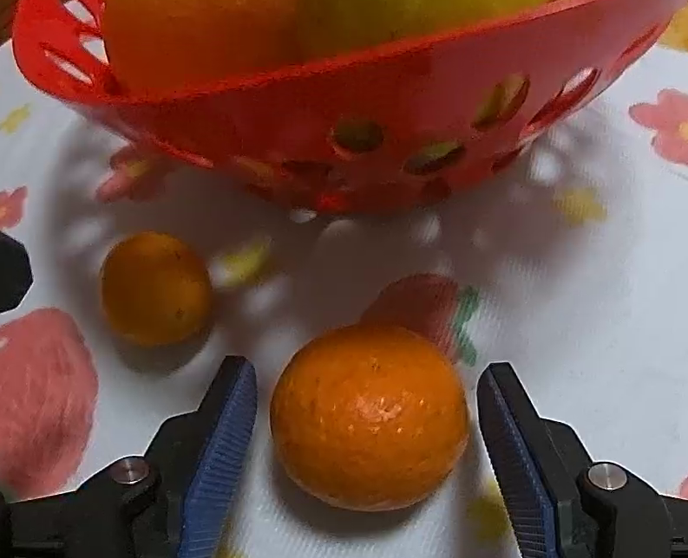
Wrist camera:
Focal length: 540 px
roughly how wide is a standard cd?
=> about 12 centimetres
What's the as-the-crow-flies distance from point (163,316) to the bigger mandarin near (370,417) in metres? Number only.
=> 0.071
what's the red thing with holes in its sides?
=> it's a plastic basket with fruit in it.
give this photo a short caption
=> gripper reaching for a citrus fruit
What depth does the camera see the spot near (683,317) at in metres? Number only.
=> 0.142
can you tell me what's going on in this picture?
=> a gripper is open around an orange citrus fruit on a patterned cloth, with a smaller one nearby and a red fruit basket behind them.
